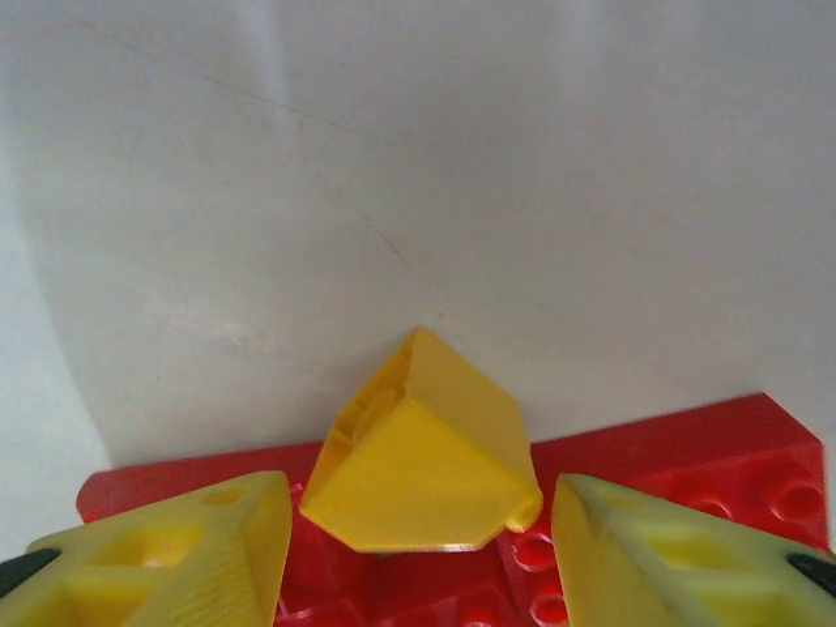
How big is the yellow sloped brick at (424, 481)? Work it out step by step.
Physical size ≈ 4.2 cm
Opposite edges: (368, 552), (500, 388)
Apparent size = √((500 - 368)² + (552 - 388)²) = 211 px
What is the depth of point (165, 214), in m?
0.10
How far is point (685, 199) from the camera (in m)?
0.10
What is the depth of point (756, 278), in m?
0.10
